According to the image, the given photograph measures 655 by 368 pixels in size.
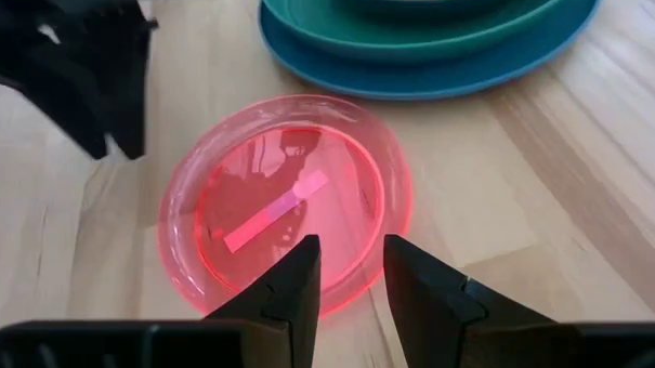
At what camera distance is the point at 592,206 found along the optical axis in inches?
7.36

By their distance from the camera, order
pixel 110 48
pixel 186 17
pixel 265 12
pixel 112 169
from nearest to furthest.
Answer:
pixel 110 48
pixel 112 169
pixel 265 12
pixel 186 17

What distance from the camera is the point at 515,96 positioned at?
0.23m

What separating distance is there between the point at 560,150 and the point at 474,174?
0.171ft

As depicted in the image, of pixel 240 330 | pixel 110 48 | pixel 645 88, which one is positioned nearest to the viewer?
pixel 240 330

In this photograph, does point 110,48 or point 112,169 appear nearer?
point 110,48

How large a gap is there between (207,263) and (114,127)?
0.10m

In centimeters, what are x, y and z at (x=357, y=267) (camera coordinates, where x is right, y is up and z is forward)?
(1.7, -4.6, 19.2)

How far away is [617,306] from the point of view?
0.529 feet

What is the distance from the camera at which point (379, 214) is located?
0.675ft

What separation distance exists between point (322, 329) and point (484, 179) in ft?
0.41

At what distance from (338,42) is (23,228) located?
10.20 inches

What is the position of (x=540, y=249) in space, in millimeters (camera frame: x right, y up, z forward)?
(110, -34, 180)

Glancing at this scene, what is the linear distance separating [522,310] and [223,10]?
0.37 m

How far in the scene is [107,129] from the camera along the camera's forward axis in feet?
0.65

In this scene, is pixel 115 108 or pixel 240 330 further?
pixel 115 108

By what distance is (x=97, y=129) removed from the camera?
0.20 m

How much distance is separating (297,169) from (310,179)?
0.01 metres

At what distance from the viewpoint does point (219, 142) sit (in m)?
0.26

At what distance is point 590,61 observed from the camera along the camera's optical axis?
23.6cm

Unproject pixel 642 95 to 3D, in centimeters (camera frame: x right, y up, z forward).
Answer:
(19.3, 5.4, 21.6)

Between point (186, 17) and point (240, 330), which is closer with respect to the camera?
point (240, 330)

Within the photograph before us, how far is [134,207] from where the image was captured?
0.24 m
